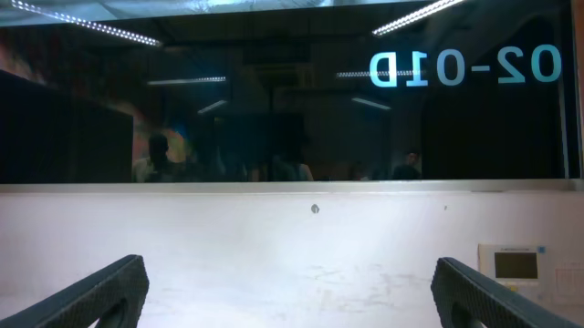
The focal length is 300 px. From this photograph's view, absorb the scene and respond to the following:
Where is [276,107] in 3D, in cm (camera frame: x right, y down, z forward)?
(-3.0, -13.5, 72.9)

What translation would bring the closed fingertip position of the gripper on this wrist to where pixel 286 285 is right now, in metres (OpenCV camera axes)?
(-0.007, 0.239, 0.563)

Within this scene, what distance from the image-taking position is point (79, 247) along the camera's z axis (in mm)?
709

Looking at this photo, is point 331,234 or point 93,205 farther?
point 93,205

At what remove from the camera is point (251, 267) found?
66.8cm

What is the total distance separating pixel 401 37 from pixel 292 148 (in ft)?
1.232

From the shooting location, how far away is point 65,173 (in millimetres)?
770

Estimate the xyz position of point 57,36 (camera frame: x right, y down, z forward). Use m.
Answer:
(-0.630, -0.342, 0.794)

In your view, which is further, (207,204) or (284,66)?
(284,66)

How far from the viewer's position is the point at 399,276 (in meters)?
0.635

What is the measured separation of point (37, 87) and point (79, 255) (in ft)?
1.548

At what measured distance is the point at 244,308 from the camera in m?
0.663

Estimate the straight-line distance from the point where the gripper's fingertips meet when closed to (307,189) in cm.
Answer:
57.9

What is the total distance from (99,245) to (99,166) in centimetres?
20.2

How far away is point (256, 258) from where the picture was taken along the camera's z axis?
66.8 centimetres

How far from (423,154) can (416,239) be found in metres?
0.196

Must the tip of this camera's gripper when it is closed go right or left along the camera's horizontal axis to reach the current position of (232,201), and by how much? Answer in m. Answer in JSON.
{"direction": "left", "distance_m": 0.131}

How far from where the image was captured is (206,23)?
757 mm

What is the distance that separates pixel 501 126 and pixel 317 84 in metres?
0.437

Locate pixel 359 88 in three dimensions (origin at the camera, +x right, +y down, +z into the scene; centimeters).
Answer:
(17.0, -17.9, 71.3)

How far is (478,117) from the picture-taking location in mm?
682

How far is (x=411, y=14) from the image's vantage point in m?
0.706

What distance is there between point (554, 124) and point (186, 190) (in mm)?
856

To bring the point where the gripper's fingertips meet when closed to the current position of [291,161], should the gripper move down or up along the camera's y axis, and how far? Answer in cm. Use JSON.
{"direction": "up", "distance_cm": 3.8}
